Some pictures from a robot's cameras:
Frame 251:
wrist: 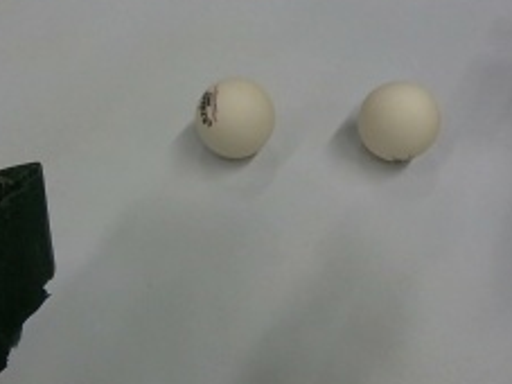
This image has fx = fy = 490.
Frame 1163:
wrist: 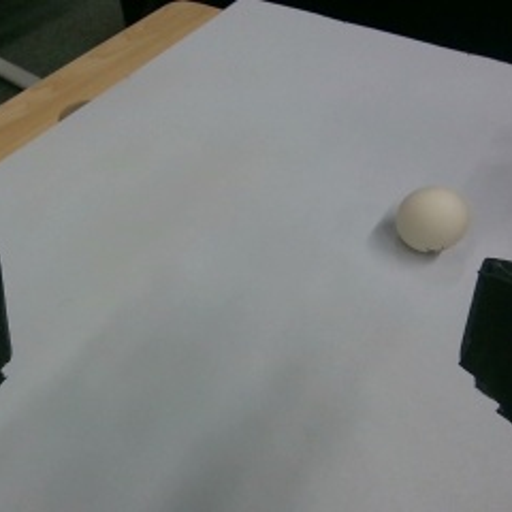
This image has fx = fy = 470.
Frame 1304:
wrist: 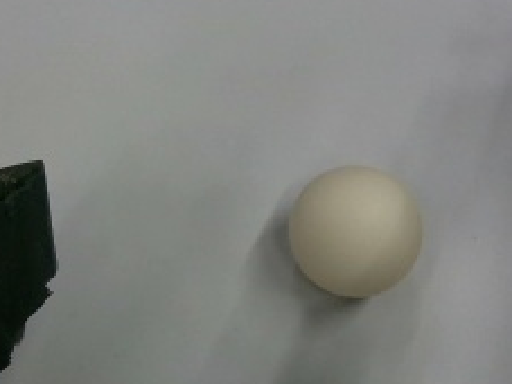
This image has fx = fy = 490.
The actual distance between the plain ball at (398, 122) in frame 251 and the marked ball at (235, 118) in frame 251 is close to 7.6 cm.
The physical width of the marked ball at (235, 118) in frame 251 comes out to 3.8 cm.
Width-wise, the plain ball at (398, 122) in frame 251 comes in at 3.8 cm.
